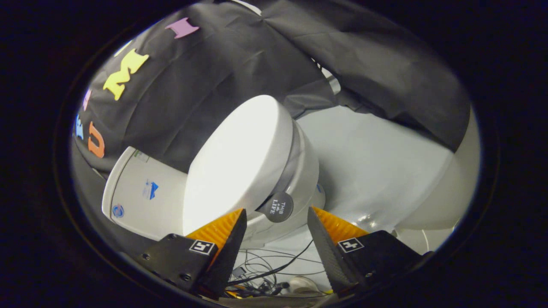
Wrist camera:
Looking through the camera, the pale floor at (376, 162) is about 413 mm away.
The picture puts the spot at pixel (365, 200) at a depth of 365 mm.
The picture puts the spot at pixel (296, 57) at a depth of 621 mm.
